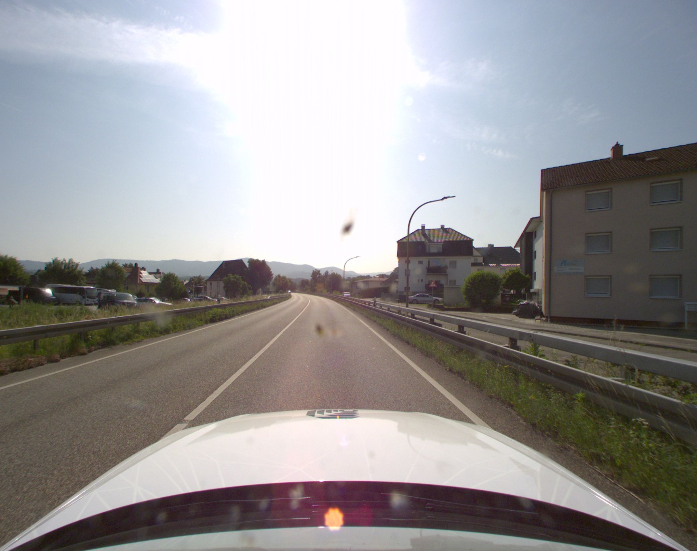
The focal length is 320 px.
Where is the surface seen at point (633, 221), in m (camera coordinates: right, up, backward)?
(16.50, 3.06, -19.76)

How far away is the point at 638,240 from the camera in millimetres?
19591

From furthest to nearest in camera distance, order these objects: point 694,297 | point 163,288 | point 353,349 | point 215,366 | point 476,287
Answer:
1. point 163,288
2. point 476,287
3. point 694,297
4. point 353,349
5. point 215,366

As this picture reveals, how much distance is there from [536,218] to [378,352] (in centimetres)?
3830

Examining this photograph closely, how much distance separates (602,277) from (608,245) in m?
1.93

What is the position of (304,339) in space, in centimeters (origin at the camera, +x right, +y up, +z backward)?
(-148, -206, -1007)

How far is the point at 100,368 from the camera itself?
6307 mm

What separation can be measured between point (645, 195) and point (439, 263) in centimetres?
3495

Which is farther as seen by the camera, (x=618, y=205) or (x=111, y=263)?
(x=111, y=263)

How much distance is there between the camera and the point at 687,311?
17.9 m

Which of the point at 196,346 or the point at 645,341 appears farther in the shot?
the point at 645,341

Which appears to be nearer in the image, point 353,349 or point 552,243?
point 353,349

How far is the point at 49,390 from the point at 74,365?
2.24m

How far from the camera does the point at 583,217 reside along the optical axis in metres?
20.9

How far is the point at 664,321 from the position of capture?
18.8 meters

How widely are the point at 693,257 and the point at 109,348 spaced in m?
27.5

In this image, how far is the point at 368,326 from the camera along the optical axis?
45.6ft

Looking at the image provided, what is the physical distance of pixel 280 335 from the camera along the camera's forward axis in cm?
1097

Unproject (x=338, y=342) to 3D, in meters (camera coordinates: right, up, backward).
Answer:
(-0.33, -2.00, -9.39)

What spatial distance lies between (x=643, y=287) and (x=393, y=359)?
20.0 m

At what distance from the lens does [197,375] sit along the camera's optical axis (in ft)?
18.9

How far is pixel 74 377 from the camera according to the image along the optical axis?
18.2 ft

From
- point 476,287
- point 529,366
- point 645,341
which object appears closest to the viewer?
point 529,366
